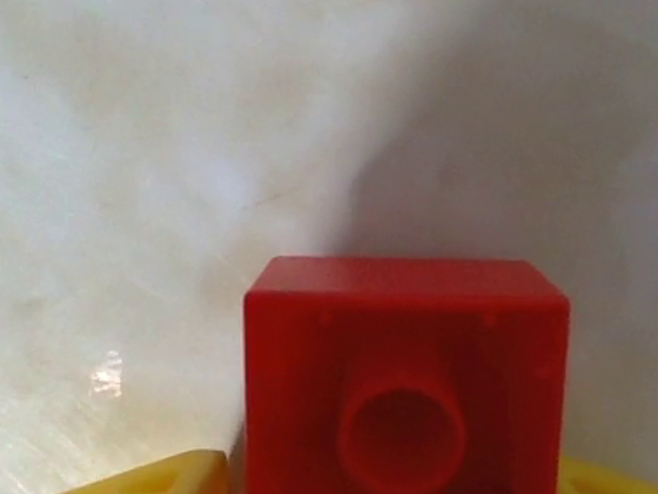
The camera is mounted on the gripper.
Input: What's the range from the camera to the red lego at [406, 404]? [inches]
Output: 2.8 in.
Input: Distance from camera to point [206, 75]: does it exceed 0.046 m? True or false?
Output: True
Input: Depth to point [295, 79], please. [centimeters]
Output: 8.5 cm, roughly.
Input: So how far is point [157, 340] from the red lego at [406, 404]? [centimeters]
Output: ~3.8 cm
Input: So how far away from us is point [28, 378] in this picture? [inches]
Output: Roughly 3.7 in from the viewpoint.
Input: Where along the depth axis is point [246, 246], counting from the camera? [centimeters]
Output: I'd estimate 8.9 cm.
